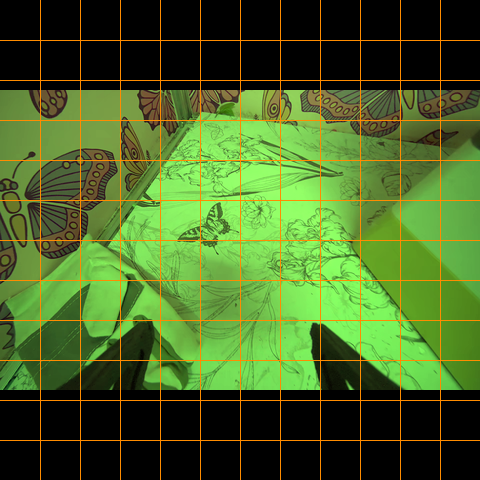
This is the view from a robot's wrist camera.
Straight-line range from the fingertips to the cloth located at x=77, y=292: 23.2 cm.
